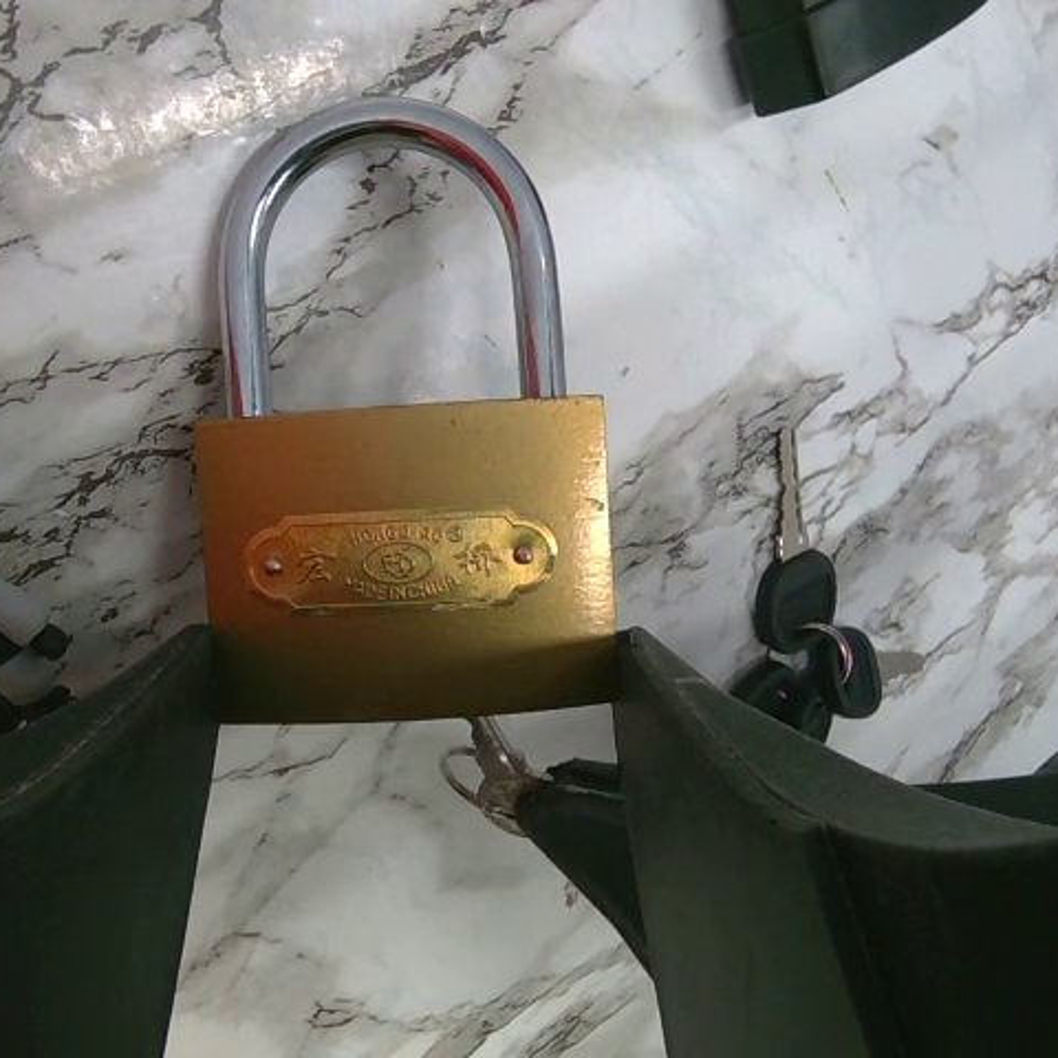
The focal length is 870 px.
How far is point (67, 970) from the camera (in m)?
0.085
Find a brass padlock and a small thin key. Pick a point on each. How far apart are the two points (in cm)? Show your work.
Brass padlock: pixel (408, 560), depth ≈ 13.4 cm
Small thin key: pixel (849, 682), depth ≈ 24.7 cm
Offset across the image ≈ 12.6 cm
Depth offset = 24.7 - 13.4 = 11.3 cm
Total distance = sqrt(offset across the image^2 + depth offset^2) = sqrt(12.6^2 + 11.3^2) = 16.9 cm
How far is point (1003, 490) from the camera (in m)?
0.283
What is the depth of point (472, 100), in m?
0.159
